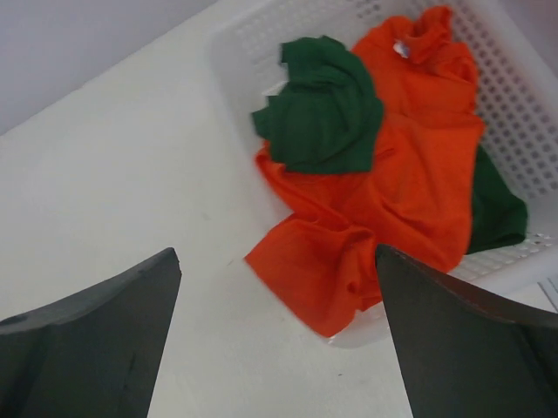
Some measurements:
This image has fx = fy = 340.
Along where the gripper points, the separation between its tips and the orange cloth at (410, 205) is 11.3 centimeters.
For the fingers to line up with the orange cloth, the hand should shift 11.5 centimeters right.
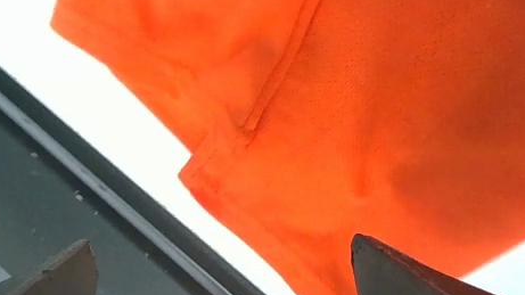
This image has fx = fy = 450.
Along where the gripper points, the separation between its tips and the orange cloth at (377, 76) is 5.1 centimeters.
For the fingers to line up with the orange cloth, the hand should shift 5.6 centimeters right.
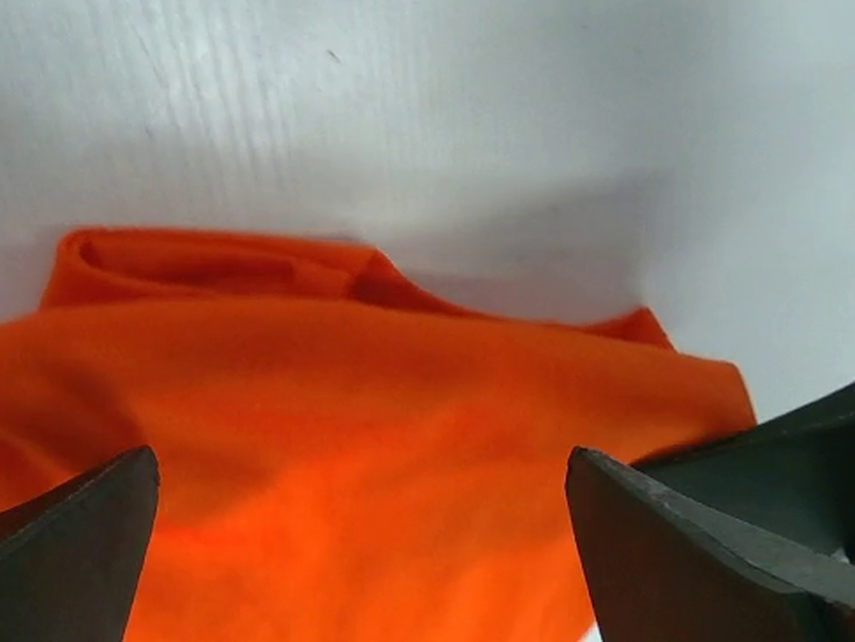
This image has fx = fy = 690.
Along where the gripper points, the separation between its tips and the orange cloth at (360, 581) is 1.7 centimeters.
